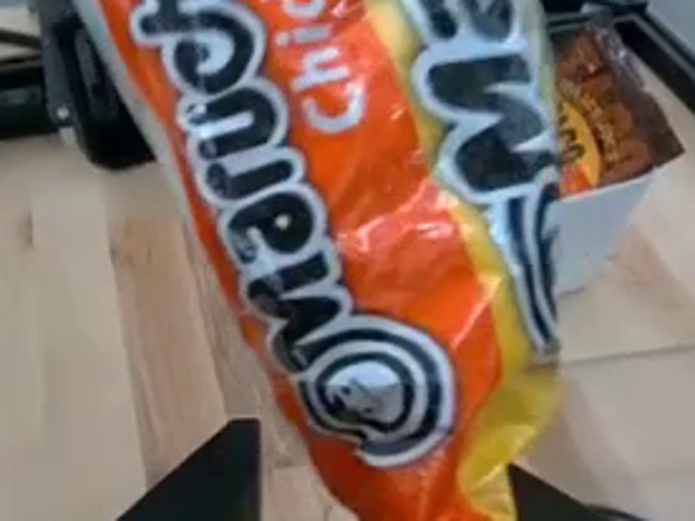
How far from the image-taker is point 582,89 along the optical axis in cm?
42.3

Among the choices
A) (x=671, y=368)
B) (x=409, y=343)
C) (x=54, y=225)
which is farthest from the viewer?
(x=54, y=225)

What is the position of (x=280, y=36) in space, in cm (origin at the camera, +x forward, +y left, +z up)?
(7.7, 0.6, 2.0)

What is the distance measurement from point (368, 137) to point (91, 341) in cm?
37.9

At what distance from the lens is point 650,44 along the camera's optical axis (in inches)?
25.25

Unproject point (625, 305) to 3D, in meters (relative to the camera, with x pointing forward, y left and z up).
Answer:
(0.466, -0.151, -0.026)

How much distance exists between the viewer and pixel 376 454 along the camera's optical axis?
0.075m

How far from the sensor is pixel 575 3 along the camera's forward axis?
0.667 meters

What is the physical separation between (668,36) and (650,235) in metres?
0.207

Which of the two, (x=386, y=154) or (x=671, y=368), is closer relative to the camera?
(x=386, y=154)

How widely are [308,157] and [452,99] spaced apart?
15 millimetres

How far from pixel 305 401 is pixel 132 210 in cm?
44.8

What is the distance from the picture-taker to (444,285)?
77 mm

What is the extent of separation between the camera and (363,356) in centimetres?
7.5

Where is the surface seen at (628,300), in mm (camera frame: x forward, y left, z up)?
(469, -154, -23)

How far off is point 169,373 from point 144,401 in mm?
21

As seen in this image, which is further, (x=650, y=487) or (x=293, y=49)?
(x=650, y=487)

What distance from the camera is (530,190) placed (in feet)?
0.266

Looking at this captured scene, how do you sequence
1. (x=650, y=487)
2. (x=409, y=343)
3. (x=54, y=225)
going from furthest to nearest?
(x=54, y=225), (x=650, y=487), (x=409, y=343)

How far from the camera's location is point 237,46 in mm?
77

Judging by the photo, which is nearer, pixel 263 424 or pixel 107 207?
pixel 263 424

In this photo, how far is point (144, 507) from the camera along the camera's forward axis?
74 mm

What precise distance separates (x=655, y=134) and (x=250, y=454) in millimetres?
363
